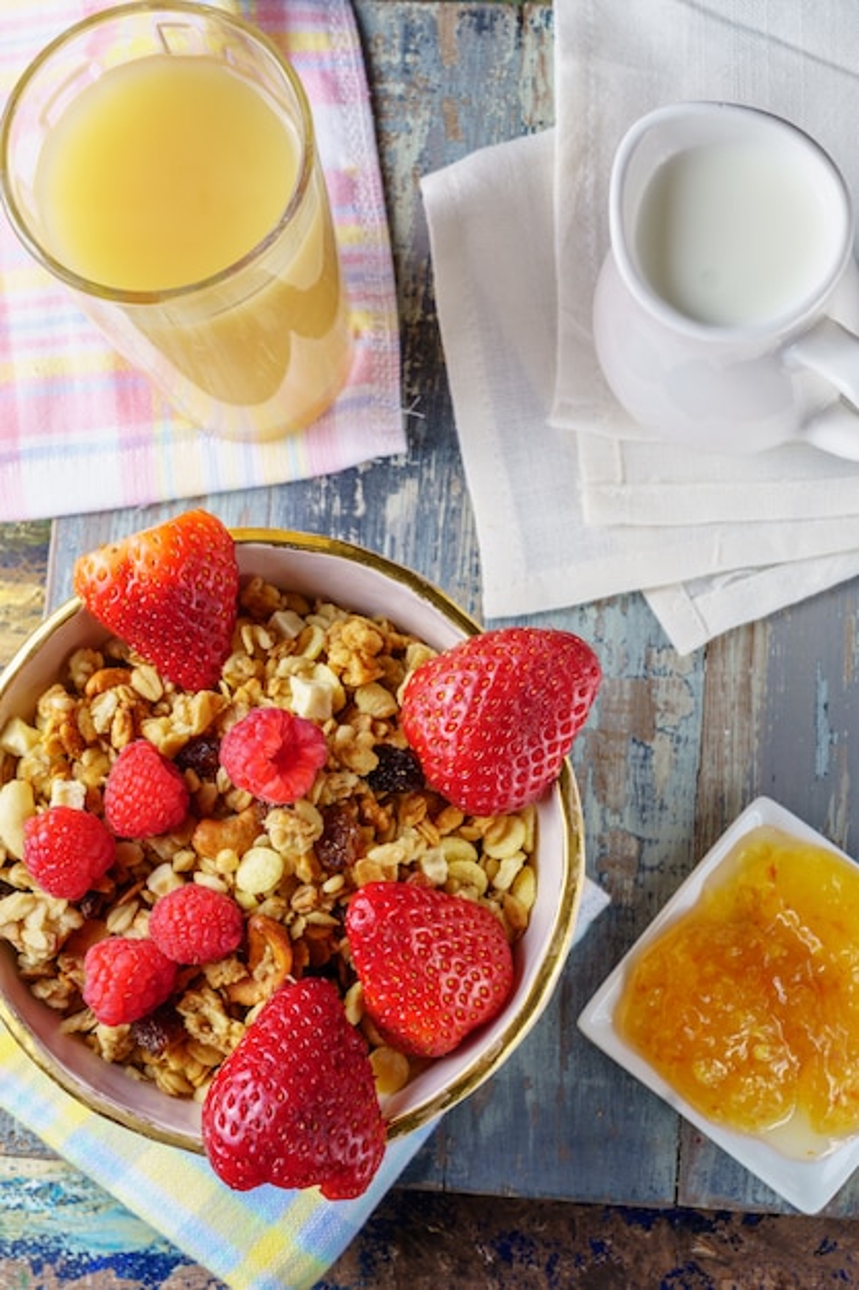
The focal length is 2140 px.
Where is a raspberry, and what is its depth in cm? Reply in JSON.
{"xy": [272, 755], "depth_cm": 42.6}
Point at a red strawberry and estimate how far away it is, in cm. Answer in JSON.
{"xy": [297, 1099], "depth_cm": 40.7}
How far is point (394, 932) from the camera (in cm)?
42.2
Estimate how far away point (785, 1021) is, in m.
0.523
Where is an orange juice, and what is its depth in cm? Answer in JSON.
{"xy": [200, 240], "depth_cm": 49.1}
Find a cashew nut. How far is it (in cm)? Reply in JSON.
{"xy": [262, 961], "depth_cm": 43.6}
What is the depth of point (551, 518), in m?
0.546
